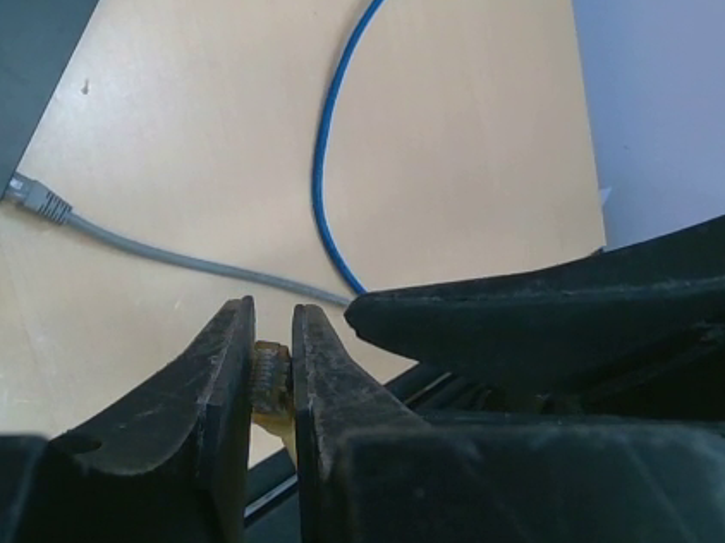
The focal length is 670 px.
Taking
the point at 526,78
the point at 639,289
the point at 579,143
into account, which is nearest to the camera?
the point at 639,289

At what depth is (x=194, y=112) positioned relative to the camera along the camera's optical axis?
0.37m

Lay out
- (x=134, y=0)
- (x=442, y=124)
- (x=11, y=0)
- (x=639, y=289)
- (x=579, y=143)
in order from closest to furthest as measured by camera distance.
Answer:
(x=639, y=289) < (x=11, y=0) < (x=134, y=0) < (x=442, y=124) < (x=579, y=143)

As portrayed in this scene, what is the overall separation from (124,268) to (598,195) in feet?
1.80

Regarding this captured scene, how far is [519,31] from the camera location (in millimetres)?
615

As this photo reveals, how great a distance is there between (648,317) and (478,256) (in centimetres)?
42.9

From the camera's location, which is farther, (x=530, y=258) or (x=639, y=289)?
(x=530, y=258)

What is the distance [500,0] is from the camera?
0.59 metres

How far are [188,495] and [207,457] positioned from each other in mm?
13

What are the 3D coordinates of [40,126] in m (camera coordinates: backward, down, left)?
(-0.304, -0.069, 0.153)

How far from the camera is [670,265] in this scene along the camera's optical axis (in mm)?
144

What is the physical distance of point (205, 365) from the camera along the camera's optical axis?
10.3 cm

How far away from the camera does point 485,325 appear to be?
0.509ft

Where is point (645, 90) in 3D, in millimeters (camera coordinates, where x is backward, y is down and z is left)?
(-703, -185, -287)

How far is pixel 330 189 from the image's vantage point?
44.5 cm

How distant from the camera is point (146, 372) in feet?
1.15

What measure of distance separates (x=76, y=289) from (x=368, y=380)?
262 millimetres

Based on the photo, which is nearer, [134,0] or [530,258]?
[134,0]

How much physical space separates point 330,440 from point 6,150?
0.26m

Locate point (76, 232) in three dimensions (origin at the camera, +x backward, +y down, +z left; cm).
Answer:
(-31.9, -1.9, 14.1)

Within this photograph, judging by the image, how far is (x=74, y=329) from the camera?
31.9 centimetres

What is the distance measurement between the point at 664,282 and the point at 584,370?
0.03 meters

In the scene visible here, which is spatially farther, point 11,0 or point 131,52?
point 131,52
